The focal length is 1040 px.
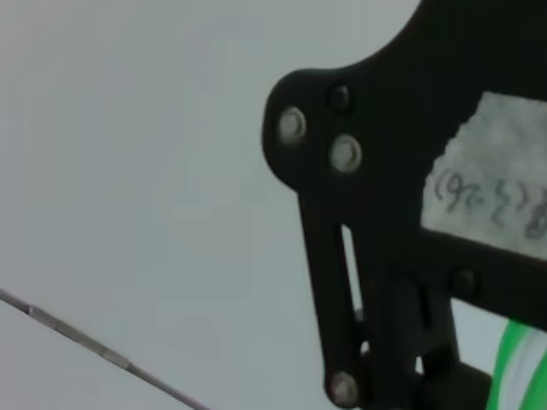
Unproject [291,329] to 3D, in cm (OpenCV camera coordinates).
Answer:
(0.8, 5.5, 46.3)

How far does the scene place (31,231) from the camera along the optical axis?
1.312 ft

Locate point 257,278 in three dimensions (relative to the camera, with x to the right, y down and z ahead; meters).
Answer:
(-0.007, 0.032, 0.458)

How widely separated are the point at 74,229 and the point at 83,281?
0.021 metres

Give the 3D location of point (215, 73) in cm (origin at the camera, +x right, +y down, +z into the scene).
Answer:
(-2.6, -6.0, 47.5)

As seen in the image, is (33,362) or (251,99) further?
(251,99)

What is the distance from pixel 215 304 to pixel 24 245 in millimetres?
88

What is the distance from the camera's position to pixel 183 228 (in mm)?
442

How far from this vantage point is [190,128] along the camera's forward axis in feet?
1.501

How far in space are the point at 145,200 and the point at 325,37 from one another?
145 millimetres

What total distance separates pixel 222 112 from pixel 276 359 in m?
0.112

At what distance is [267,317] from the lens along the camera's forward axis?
456 mm

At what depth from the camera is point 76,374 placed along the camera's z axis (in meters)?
0.397

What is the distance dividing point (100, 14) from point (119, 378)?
15.4 centimetres

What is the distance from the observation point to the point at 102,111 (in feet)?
1.417

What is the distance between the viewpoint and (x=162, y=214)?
43.7 cm

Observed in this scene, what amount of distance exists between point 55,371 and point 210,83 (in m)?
0.151

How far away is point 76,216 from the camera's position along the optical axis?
1.354 ft

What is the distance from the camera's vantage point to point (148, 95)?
449mm
